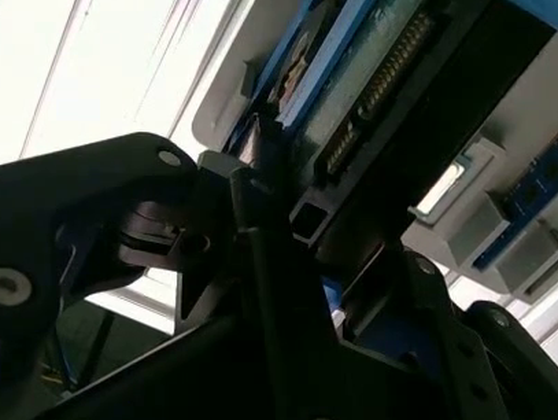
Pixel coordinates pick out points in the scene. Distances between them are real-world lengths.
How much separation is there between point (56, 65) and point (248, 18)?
0.096 meters

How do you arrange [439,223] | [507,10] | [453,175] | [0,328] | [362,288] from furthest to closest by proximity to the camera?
[439,223], [453,175], [362,288], [507,10], [0,328]

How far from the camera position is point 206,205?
0.112 meters

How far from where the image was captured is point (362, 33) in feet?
0.433

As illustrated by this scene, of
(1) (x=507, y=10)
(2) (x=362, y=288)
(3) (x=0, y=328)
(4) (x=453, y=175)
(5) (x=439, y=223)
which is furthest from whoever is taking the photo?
(5) (x=439, y=223)

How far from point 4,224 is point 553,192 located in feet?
0.792

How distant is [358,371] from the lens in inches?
3.41

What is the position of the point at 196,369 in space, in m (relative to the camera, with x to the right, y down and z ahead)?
(-0.011, 0.022, 0.075)

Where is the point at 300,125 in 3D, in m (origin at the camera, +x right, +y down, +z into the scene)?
(0.006, -0.023, 0.147)

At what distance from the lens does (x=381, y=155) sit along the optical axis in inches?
4.31

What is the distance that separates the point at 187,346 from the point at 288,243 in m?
0.029

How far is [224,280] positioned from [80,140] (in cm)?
20.8

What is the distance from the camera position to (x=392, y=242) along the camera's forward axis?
12.3cm

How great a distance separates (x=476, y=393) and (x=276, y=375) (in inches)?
1.44

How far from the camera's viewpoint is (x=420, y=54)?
0.335 feet

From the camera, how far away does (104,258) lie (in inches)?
3.96

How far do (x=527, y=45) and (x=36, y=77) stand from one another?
0.758 ft

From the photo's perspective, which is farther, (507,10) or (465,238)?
(465,238)

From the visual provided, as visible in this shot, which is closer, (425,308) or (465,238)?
(425,308)

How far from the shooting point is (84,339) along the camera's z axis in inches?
55.76

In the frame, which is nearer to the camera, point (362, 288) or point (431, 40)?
point (431, 40)

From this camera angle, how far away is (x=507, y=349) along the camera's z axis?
0.111 meters

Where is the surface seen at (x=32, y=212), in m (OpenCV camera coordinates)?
(-0.037, 0.000, 0.080)
